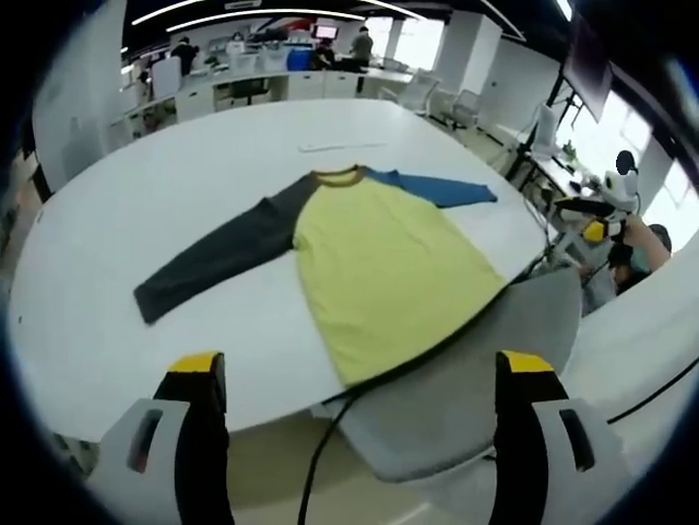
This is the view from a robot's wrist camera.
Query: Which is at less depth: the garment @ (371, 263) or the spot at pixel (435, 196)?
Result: The garment @ (371, 263)
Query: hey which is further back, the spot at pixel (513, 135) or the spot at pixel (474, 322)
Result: The spot at pixel (513, 135)
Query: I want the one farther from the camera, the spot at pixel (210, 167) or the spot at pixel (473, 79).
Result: The spot at pixel (473, 79)
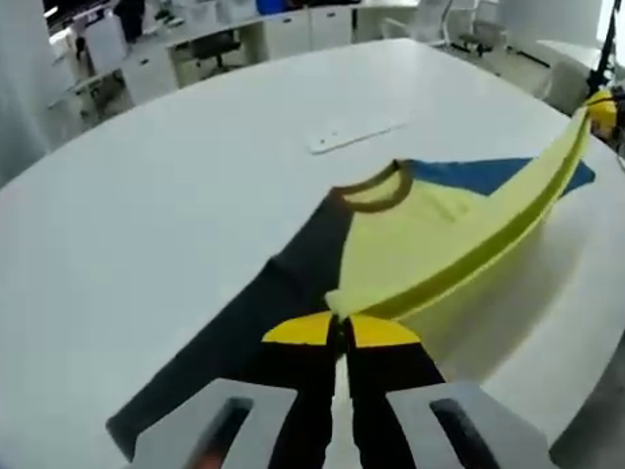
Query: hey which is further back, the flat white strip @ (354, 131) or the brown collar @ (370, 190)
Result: The flat white strip
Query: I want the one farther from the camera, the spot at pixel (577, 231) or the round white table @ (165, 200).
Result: The round white table @ (165, 200)
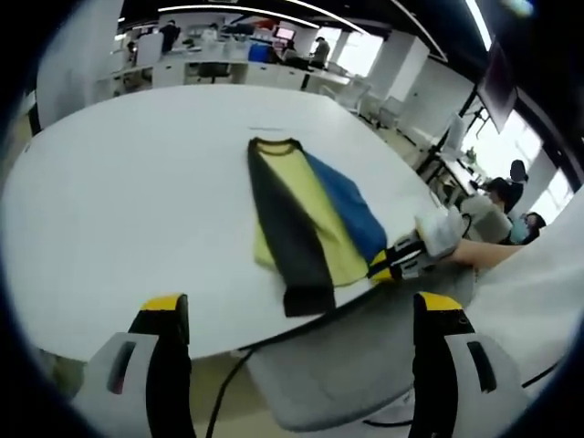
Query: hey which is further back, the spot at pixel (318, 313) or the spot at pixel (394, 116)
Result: The spot at pixel (394, 116)
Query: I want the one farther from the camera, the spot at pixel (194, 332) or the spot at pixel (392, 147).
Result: The spot at pixel (392, 147)
